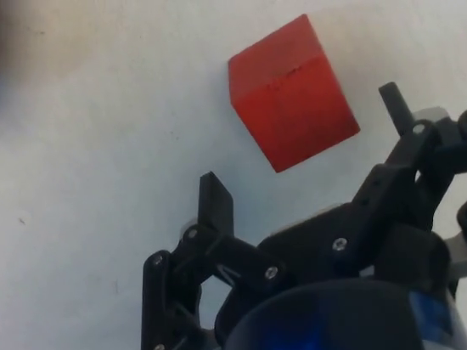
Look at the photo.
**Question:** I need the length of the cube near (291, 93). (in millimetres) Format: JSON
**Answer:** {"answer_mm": 67}

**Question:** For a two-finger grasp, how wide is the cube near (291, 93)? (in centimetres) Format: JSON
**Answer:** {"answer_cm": 4.7}

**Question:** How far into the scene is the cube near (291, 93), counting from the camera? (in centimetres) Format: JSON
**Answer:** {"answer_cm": 24.3}

